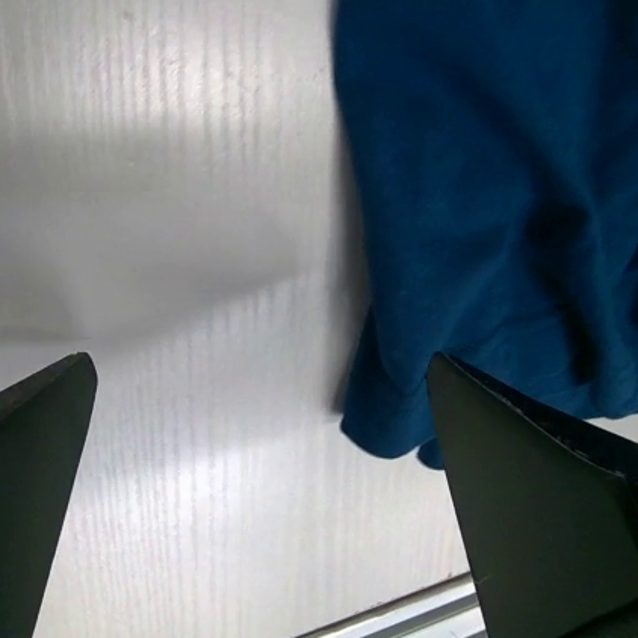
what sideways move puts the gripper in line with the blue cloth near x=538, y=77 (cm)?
8.1 cm right
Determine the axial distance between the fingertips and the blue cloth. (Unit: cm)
7.7 cm
